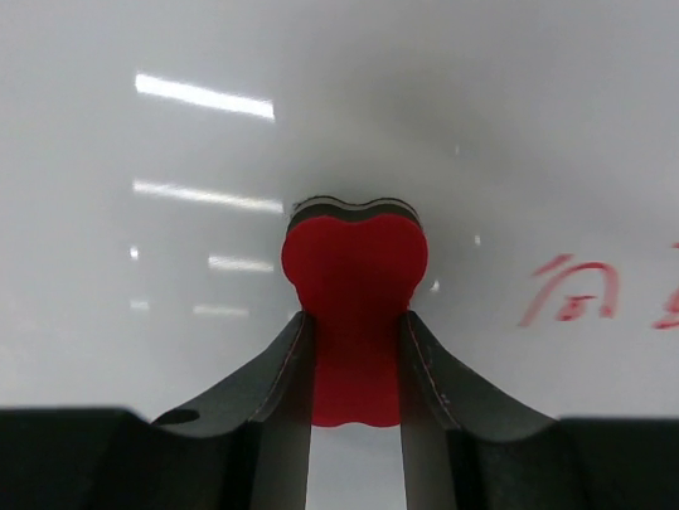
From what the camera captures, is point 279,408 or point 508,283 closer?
point 279,408

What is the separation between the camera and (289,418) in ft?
0.28

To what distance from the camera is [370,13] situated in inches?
5.08

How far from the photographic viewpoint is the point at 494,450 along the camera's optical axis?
4.2 cm

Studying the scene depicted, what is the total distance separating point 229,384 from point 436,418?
0.130ft

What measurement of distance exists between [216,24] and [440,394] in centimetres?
11.1

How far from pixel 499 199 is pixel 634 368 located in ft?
0.34

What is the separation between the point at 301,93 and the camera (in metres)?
0.14

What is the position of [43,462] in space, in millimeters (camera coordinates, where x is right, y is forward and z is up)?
(-20, 33, -14)

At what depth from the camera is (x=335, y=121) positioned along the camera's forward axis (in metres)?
0.14

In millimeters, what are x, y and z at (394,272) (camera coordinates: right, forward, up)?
(16, 141, -5)

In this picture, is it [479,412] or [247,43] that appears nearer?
[479,412]

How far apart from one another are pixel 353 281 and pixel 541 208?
6.5 centimetres

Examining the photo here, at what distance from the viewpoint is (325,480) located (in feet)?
0.78

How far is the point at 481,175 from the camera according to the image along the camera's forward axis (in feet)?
0.48

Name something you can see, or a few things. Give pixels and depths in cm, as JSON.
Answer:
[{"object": "red bow-shaped eraser", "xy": [355, 271], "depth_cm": 14.0}]

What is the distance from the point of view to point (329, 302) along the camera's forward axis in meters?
0.14

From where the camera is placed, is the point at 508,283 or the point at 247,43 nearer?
the point at 247,43
